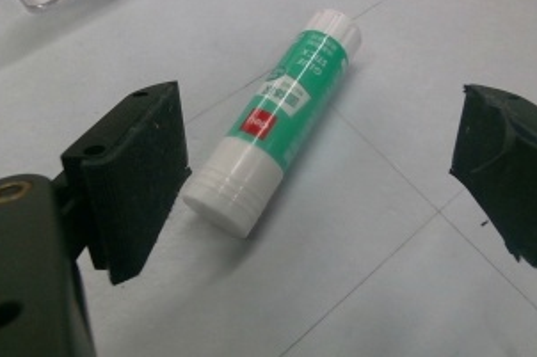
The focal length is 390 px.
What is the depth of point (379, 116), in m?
0.164
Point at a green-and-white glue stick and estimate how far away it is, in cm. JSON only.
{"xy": [228, 192], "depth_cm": 12.5}
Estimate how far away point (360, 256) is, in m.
0.136
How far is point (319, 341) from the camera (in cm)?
12.4
